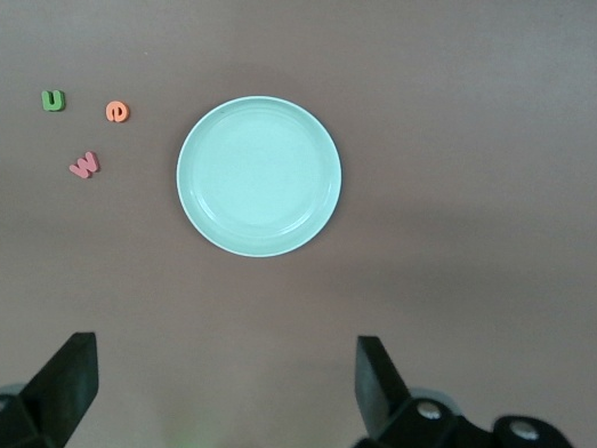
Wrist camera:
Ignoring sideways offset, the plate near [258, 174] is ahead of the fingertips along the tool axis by 0.40 metres.
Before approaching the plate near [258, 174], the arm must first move 0.01 metres right and 0.03 metres up.
